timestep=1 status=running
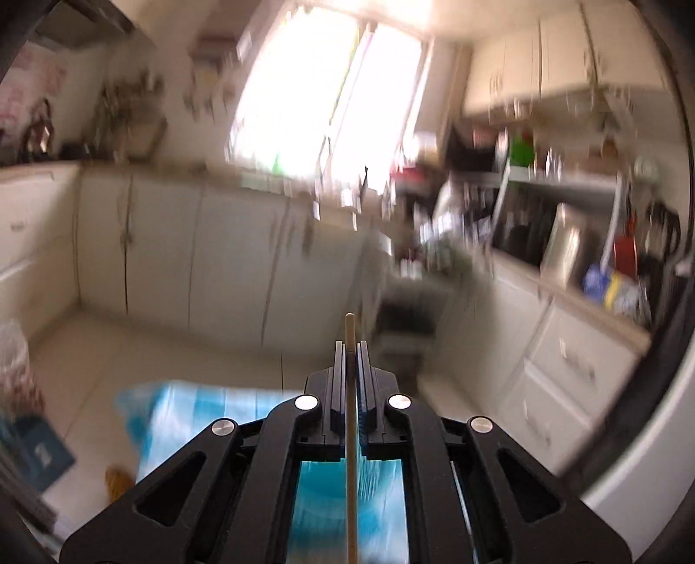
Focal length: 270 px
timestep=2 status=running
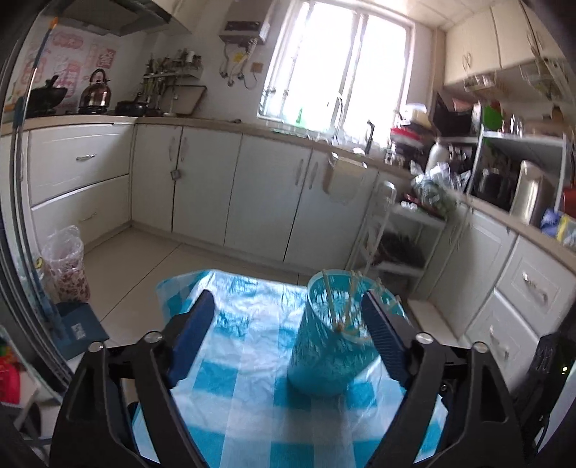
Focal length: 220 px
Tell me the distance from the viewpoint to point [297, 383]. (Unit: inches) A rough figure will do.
About 10 inches.
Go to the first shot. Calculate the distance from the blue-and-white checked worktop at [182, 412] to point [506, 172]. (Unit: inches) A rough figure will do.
About 59 inches.
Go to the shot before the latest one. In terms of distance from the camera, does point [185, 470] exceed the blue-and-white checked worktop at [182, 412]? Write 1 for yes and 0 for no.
0
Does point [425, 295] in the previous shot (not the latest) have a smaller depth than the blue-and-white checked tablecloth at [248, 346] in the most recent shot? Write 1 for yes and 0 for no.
0
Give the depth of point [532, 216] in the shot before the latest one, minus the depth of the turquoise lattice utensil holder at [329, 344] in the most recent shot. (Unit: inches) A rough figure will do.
34 inches.
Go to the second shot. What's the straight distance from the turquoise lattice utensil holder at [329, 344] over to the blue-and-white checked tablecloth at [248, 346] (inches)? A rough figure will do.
About 7 inches.
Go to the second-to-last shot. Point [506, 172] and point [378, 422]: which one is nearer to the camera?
Point [378, 422].
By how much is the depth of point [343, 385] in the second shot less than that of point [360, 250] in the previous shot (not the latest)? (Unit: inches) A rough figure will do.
37 inches.
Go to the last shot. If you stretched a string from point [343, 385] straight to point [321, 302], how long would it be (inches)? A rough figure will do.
About 5 inches.
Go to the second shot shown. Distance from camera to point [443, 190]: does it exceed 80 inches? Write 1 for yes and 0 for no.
0
